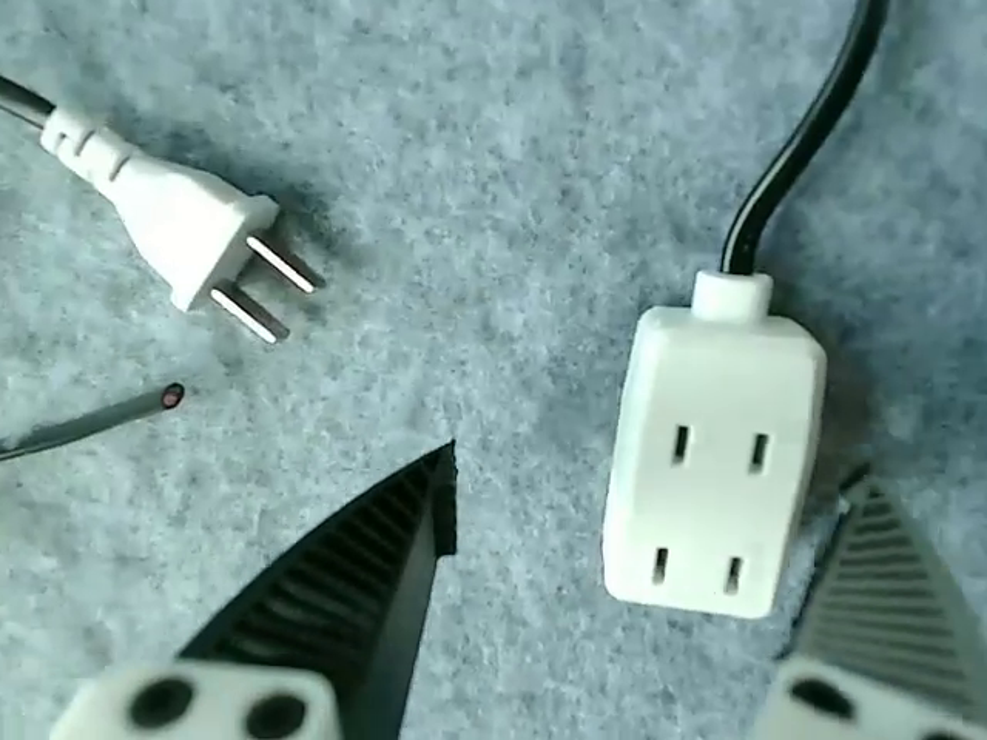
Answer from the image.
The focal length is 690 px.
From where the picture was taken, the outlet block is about 107 mm away.
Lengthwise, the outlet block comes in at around 55 mm.
